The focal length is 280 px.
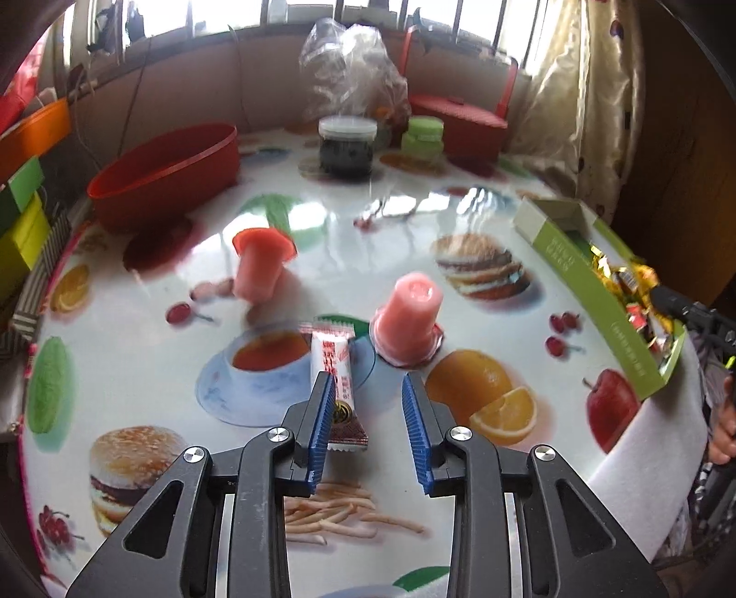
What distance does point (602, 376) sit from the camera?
0.172m

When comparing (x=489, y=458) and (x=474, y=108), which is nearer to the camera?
(x=489, y=458)

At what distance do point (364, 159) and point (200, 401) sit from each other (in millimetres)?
304

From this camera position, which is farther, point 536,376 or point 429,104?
point 429,104

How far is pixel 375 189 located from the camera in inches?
11.56

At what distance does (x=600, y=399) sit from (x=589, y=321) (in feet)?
0.266

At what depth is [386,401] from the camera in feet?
0.500

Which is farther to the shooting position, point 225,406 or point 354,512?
point 225,406

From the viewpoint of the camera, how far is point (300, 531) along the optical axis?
10.5 centimetres

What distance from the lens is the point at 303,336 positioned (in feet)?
0.569

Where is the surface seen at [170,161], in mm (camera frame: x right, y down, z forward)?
(-299, -227, 313)

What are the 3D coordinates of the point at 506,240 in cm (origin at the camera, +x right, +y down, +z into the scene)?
(14.6, -7.1, 26.3)

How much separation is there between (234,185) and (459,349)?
29.3 cm

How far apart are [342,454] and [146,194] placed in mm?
282

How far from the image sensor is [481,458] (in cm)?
6.6

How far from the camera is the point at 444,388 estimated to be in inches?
6.29

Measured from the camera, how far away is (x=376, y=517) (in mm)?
113

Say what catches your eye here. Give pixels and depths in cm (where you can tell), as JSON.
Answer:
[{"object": "table", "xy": [377, 221], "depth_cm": 25.5}, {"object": "bowl", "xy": [166, 170]}, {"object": "jelly cup", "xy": [410, 318], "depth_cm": 14.9}, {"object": "jar", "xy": [347, 147], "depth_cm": 28.8}, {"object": "wrapped bar", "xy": [332, 364], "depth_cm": 14.2}]
